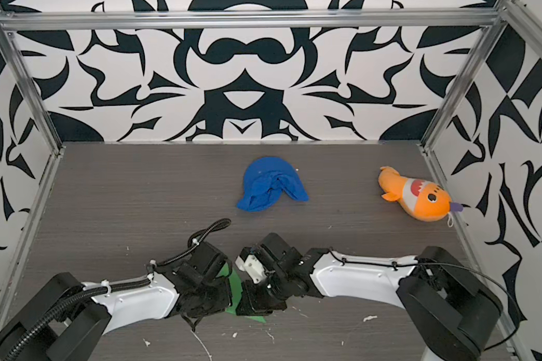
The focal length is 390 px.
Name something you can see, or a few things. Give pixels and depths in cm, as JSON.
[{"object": "blue crumpled cloth", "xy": [263, 183], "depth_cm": 106.8}]
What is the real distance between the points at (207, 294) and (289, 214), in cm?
40.1
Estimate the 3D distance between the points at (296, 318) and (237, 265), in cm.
18.3
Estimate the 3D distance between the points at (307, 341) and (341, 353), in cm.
7.4
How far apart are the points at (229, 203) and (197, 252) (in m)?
0.374
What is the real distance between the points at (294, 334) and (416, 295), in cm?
44.2
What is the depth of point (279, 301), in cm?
78.4
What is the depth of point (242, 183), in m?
1.147
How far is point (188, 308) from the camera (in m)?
0.696
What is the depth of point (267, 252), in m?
0.752
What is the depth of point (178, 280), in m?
0.668
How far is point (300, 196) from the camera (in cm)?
108.7
